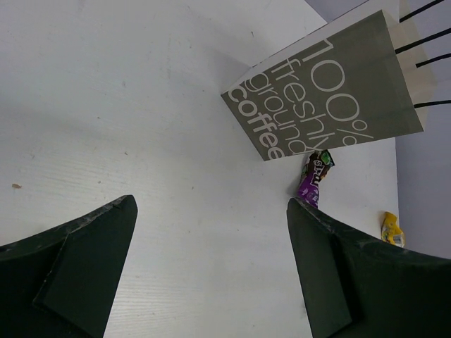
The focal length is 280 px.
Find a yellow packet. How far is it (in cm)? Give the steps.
Position in the image: (391, 229)
Edges: (382, 226), (402, 231)
Size in the image = √((402 − 382)² + (231 − 226)²) = 21 px
True size ≈ 4.8 cm
Depth = focal length × true size / size in the image = 280 × 4.8 / 21 = 64.0 cm
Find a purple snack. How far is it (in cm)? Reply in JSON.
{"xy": [313, 179], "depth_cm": 48.0}
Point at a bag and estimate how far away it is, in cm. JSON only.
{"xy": [332, 92], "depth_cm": 30.2}
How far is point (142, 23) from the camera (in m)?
0.34
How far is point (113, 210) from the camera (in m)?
0.12
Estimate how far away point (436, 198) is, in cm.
74.2
